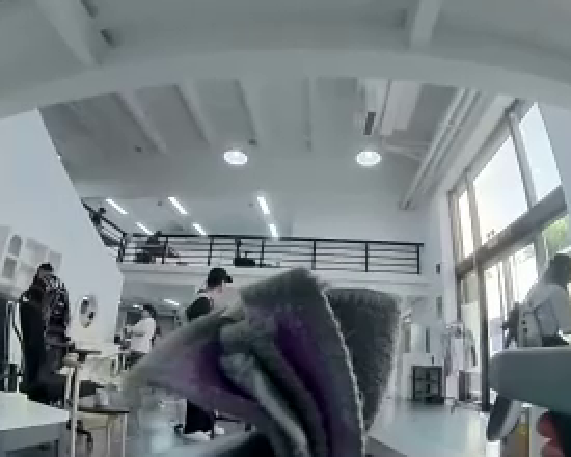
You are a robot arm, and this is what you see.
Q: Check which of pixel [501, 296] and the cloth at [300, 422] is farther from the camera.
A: pixel [501, 296]
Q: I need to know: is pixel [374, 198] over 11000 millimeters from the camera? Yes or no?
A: no
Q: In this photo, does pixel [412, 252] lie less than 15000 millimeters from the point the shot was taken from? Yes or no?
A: yes
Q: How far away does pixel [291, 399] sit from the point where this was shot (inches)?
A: 2.7 inches
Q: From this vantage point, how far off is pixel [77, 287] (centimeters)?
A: 430.6 centimeters
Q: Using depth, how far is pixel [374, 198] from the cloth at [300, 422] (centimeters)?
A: 719.3 centimeters
